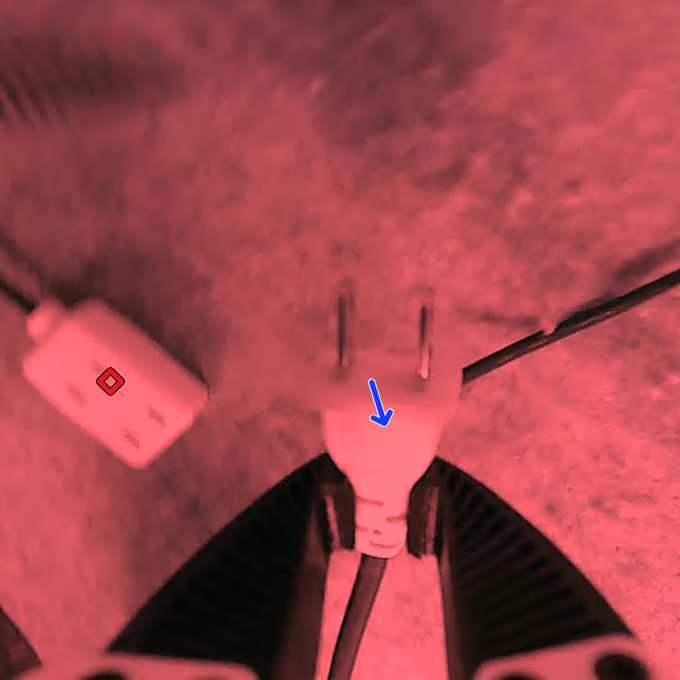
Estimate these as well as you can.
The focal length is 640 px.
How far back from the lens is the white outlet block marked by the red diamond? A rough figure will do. About 8 inches.
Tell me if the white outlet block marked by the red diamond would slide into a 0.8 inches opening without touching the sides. no
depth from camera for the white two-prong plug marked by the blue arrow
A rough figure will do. 4 inches.
